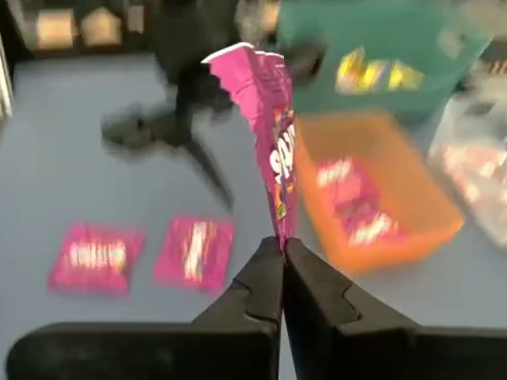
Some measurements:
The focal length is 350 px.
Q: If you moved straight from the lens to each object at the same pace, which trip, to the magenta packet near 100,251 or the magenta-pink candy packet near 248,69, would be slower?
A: the magenta packet
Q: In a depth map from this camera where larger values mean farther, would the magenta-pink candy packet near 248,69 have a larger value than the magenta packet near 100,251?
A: no
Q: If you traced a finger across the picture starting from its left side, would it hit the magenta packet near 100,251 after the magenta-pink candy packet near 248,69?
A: no
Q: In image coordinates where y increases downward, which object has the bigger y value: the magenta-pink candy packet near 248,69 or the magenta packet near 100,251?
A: the magenta packet
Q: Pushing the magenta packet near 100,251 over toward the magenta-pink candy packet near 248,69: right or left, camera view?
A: right
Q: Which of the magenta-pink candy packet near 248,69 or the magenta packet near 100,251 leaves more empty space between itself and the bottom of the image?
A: the magenta-pink candy packet
